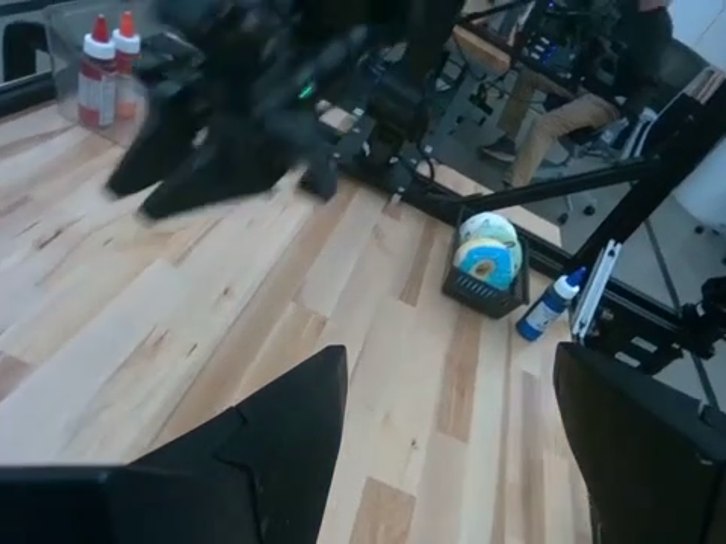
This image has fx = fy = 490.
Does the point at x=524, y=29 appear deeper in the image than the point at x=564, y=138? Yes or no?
No.
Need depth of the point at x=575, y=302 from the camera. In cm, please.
72cm.
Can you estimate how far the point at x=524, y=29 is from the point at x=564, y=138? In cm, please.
90cm.
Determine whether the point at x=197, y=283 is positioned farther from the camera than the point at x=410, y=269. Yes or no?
No.
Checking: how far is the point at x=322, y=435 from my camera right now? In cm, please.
9cm.
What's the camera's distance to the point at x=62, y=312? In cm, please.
42cm.
